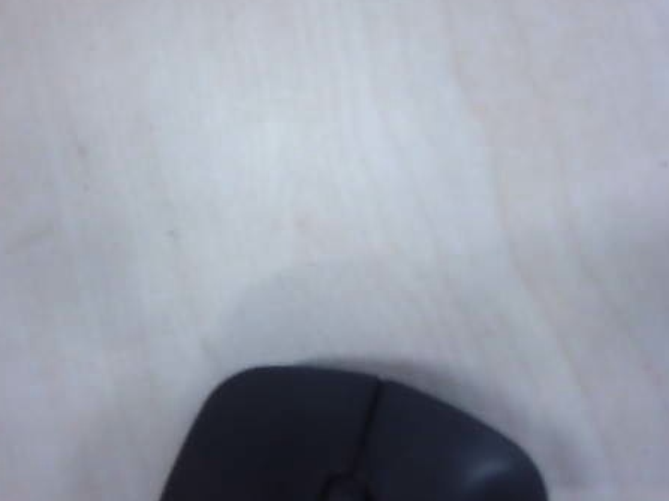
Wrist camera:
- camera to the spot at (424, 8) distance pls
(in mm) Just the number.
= 112
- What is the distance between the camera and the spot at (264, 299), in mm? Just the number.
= 123
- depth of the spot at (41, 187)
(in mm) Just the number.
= 135
